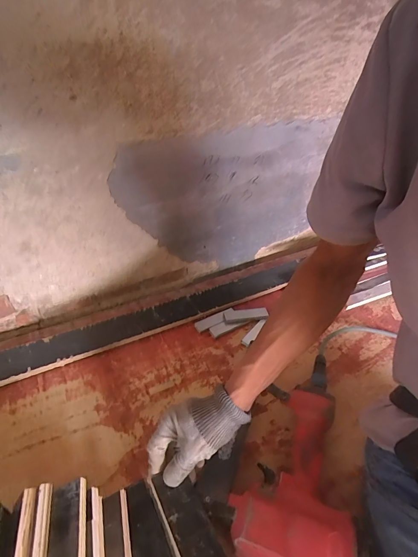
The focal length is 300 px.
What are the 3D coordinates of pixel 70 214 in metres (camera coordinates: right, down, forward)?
(-0.267, -0.123, 0.575)

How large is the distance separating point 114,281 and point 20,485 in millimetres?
411

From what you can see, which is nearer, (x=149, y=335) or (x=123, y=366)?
(x=123, y=366)

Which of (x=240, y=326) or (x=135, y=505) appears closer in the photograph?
(x=135, y=505)

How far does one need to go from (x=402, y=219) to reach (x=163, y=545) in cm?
46.1

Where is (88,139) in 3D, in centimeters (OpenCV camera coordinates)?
(-20.1, -23.3, 50.2)

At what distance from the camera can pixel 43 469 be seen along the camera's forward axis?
1.414 ft

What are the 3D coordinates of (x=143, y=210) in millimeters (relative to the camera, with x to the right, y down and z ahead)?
(-139, -144, 637)

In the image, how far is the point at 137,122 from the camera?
1.796 feet

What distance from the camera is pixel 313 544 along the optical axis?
1.126 ft

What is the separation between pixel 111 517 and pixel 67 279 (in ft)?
1.455

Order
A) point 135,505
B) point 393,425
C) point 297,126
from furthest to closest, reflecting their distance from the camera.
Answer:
point 297,126
point 135,505
point 393,425

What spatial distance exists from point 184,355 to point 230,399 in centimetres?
25.4

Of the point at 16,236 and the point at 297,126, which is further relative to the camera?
the point at 297,126

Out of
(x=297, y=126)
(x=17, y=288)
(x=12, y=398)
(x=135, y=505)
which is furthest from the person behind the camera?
(x=297, y=126)

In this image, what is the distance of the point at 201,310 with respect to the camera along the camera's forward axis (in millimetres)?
707

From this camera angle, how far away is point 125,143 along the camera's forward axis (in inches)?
21.45

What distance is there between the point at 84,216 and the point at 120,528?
0.507m

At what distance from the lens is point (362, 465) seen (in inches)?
18.67

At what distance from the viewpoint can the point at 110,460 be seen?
455mm

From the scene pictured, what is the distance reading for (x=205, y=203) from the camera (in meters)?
0.712

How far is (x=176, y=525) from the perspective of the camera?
0.355 metres

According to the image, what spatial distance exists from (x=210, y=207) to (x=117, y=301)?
327mm
